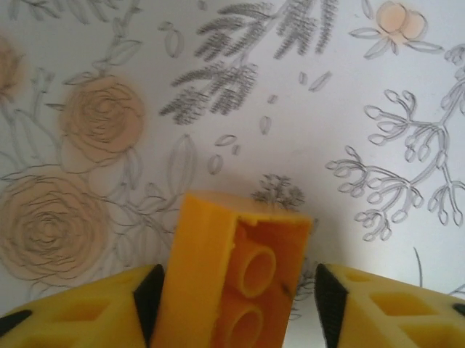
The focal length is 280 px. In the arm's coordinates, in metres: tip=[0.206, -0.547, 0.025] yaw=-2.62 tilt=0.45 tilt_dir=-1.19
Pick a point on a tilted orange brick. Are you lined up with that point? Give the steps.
Tilted orange brick: at (232, 268)
Where the gripper would land: (240, 277)
Error right in the image ≈ -0.003 m
Error up in the image ≈ 0.011 m
Image right, in the arm's axes = (cos(yaw), sin(yaw)) = (cos(-2.62), sin(-2.62)) = (-0.867, -0.498)
Image up, in the arm's axes = (-sin(yaw), cos(yaw)) = (0.498, -0.867)
Move = error right * image right + error up * image up = -0.003 * (-0.867, -0.498) + 0.011 * (0.498, -0.867) = (0.008, -0.008) m
Target = tip + move = (0.206, -0.547) + (0.008, -0.008) = (0.214, -0.555) m
Distance to move = sqrt(0.008^2 + (-0.008)^2) = 0.011 m
Lined up (within 0.02 m)? 0.011 < 0.02, so yes
